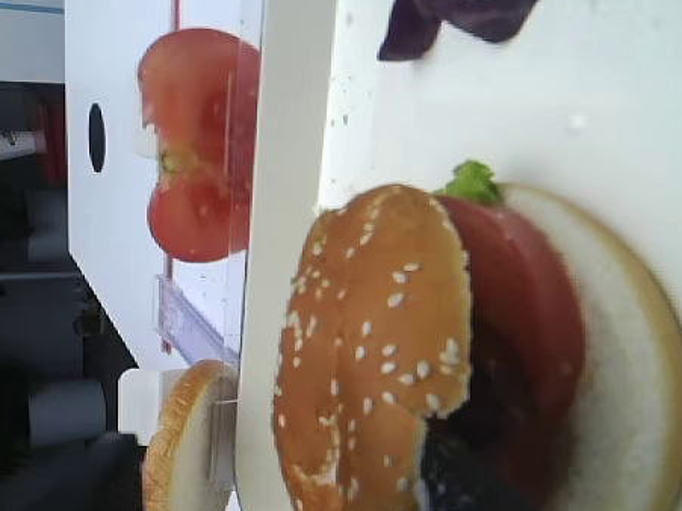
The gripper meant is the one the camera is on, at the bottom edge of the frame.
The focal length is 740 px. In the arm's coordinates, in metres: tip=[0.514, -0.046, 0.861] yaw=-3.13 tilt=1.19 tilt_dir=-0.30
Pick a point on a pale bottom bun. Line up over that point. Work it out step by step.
Pale bottom bun: pixel (641, 401)
Spot straight below the gripper: (340, 482)
Gap right in the image ~ 0.003 m
Gap up in the image ~ 0.009 m
Image right, in the arm's axes = (cos(yaw), sin(yaw)) = (cos(-3.13), sin(-3.13)) = (-1.000, -0.012)
Image up, in the arm's axes = (-sin(yaw), cos(yaw)) = (0.012, -1.000)
Move = gap right * image right + gap up * image up = 0.003 * (-1.000, -0.012) + 0.009 * (0.012, -1.000) = (-0.003, -0.009) m
Target = tip + move = (0.514, -0.046) + (-0.003, -0.009) = (0.511, -0.055) m
Distance to move = sqrt((-0.003)**2 + (-0.009)**2) = 0.009 m
Lined up before moving (within 0.02 m)? 0.009 < 0.02, so yes
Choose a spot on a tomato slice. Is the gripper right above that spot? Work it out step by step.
Tomato slice: pixel (537, 325)
Spot straight below the gripper: (340, 482)
Gap right in the image ~ -0.013 m (measured parallel to the ground, though from here the point appears right of the landing spot)
Gap up in the image ~ 0.022 m
Image right, in the arm's axes = (cos(yaw), sin(yaw)) = (cos(-3.13), sin(-3.13)) = (-1.000, -0.012)
Image up, in the arm's axes = (-sin(yaw), cos(yaw)) = (0.012, -1.000)
Move = gap right * image right + gap up * image up = -0.013 * (-1.000, -0.012) + 0.022 * (0.012, -1.000) = (0.013, -0.022) m
Target = tip + move = (0.514, -0.046) + (0.013, -0.022) = (0.527, -0.068) m
Distance to move = sqrt(0.013**2 + (-0.022)**2) = 0.026 m
Lined up (within 0.02 m)? 0.026 >= 0.02, so no
